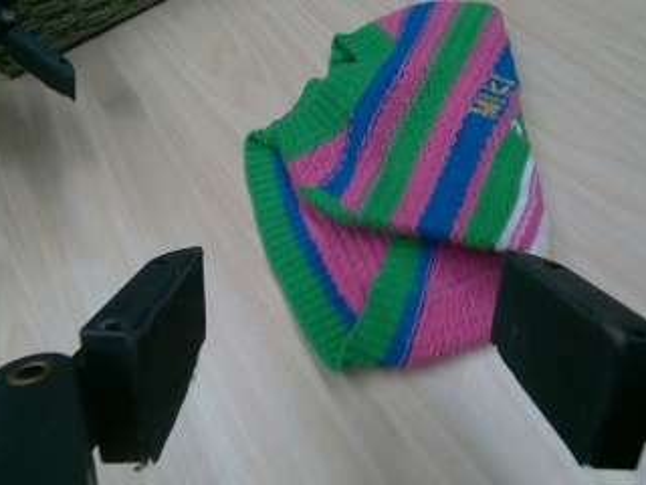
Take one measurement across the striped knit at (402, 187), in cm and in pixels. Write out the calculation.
True span ≈ 13.8 cm
Edge pixels: (256, 220), (532, 158)
Span in pixels = sqrt((532 - 256)^2 + (220 - 158)^2) = 283 px
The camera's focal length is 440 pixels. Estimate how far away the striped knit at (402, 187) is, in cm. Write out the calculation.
Depth = focal length * true span / span in pixels = 440 * 13.8 / 283 = 21.5 cm
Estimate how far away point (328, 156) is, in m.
0.222
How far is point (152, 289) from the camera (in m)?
0.076
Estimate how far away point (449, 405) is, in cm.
17.4
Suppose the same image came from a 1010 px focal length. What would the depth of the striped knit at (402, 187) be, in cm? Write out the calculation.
Depth = focal length * true span / span in pixels = 1010 * 13.8 / 283 = 49.3 cm
